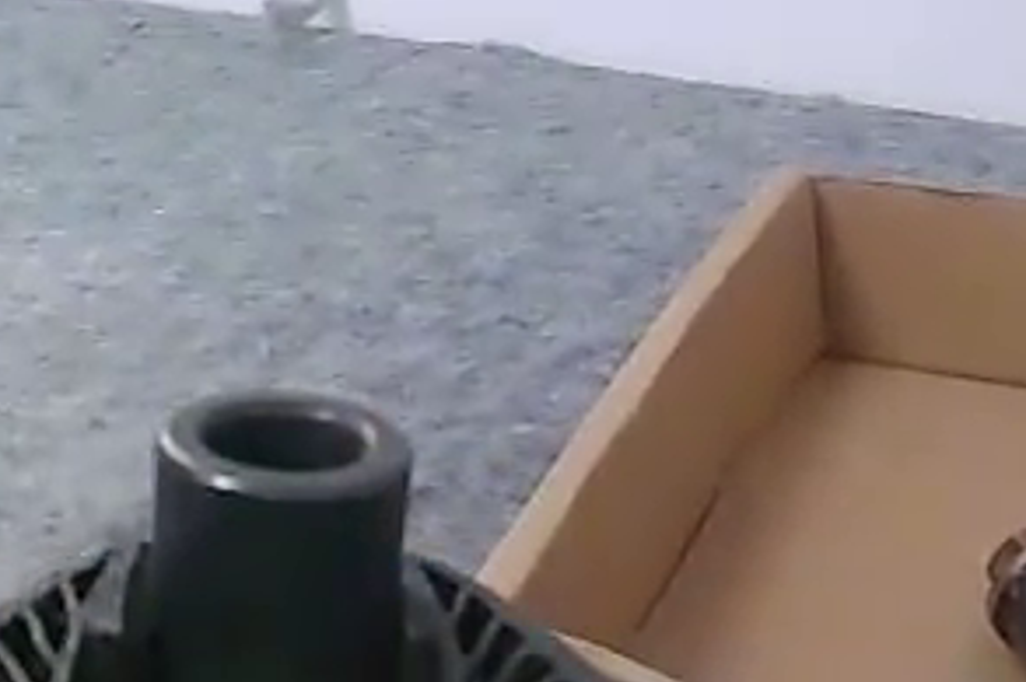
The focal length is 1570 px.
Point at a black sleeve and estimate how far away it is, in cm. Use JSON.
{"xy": [271, 561], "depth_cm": 10.8}
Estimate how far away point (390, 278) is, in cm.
37.4
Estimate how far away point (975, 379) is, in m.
0.310
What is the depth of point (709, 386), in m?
0.272
